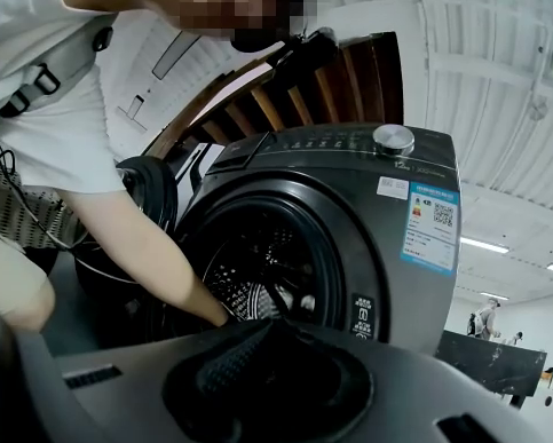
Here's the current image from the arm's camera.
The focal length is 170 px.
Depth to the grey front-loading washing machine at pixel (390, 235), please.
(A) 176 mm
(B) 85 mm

A

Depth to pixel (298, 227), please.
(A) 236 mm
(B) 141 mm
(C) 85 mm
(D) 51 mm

A

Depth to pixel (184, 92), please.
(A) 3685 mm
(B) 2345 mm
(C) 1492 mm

B

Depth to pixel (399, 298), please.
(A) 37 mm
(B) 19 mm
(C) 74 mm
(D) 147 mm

D

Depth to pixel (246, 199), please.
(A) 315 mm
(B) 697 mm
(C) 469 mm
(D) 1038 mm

A

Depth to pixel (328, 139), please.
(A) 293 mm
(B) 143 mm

A

